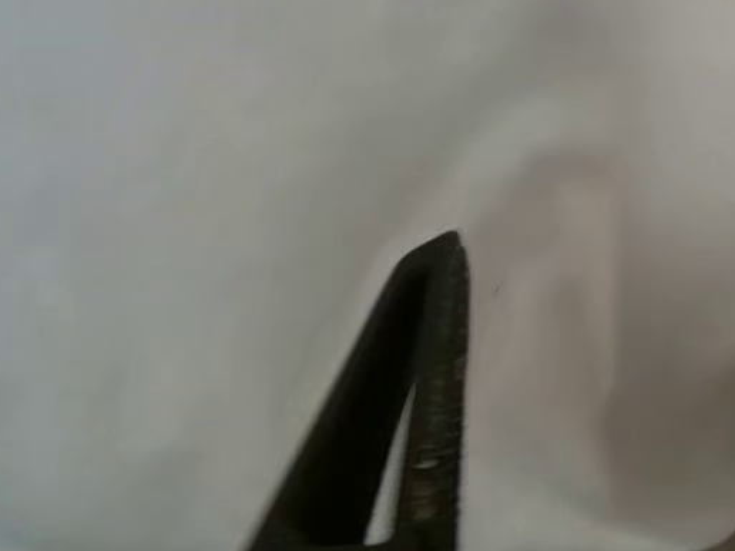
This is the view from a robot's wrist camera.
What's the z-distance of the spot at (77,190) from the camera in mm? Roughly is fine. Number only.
169
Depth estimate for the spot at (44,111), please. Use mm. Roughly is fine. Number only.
168
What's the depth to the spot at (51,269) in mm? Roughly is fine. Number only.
173
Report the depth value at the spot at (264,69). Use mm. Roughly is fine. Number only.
162
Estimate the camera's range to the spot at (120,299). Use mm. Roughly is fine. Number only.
174
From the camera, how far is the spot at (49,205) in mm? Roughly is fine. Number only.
171
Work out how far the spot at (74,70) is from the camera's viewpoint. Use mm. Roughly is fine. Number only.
166
